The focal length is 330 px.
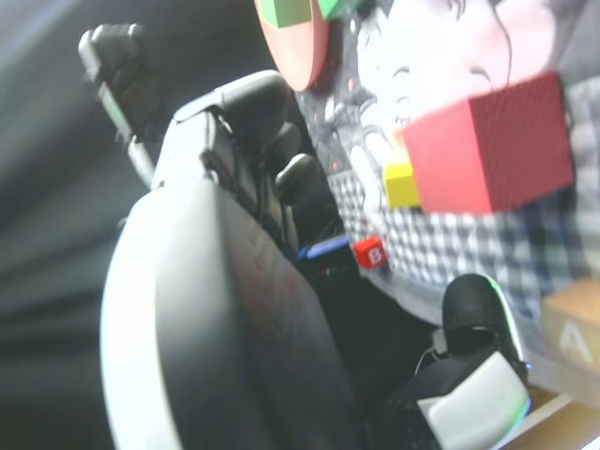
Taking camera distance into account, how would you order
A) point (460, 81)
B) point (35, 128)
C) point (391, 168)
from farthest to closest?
point (35, 128) → point (391, 168) → point (460, 81)

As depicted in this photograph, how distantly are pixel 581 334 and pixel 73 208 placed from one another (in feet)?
2.06

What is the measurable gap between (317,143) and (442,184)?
0.36 metres

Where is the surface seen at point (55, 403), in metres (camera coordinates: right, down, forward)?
(-0.448, 0.264, 0.553)

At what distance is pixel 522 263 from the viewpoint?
0.16 metres

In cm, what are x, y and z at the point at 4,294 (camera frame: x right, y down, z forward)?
(-49.5, 6.4, 50.7)

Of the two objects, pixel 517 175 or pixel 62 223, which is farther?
pixel 62 223

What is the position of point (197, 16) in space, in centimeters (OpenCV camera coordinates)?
(-17.3, -37.7, 49.1)

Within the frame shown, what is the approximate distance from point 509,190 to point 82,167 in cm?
59.1

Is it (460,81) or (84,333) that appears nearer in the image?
(460,81)

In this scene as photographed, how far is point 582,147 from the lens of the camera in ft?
0.34

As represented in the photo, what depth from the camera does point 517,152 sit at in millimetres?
101

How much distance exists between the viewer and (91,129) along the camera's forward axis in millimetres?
490

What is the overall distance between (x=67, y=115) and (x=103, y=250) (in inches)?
8.49

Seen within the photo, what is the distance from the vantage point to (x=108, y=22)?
18.38 inches

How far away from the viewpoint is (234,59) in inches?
20.37

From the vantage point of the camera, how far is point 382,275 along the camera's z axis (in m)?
0.45

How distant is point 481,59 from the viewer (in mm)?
129

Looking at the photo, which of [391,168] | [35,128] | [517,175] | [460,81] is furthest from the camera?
[35,128]

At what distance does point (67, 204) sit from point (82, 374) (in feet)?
0.98

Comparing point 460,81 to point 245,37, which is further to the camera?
point 245,37

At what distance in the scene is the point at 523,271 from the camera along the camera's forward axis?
0.521 feet

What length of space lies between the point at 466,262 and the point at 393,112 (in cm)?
11.1
